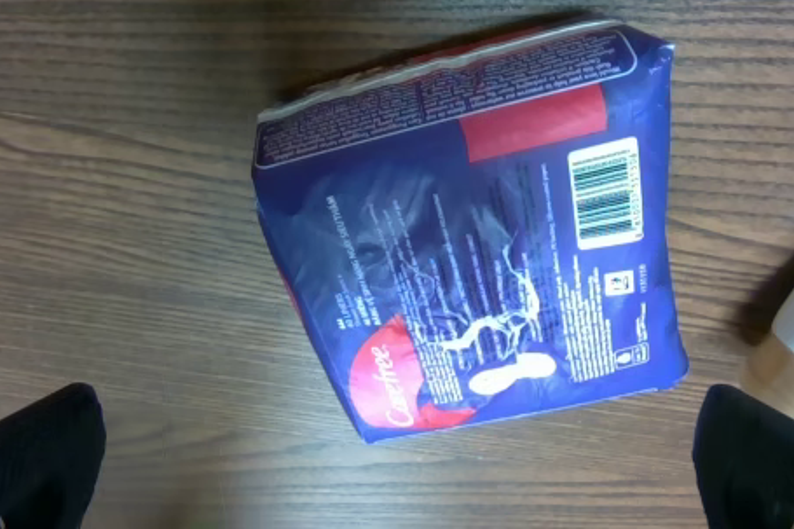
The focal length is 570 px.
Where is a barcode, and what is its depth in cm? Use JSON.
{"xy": [604, 171], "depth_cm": 15.4}
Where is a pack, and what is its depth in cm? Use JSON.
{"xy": [461, 171], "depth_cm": 15.4}
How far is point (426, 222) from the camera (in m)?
0.161
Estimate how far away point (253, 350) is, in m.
0.268
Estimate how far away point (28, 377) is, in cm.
28.0
